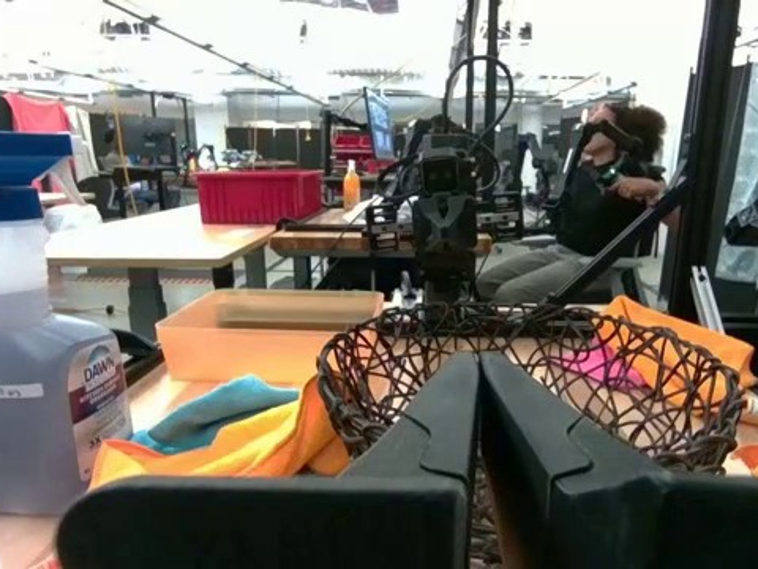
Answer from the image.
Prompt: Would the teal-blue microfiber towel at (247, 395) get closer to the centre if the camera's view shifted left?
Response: yes

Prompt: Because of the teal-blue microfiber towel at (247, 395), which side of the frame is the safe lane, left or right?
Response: right

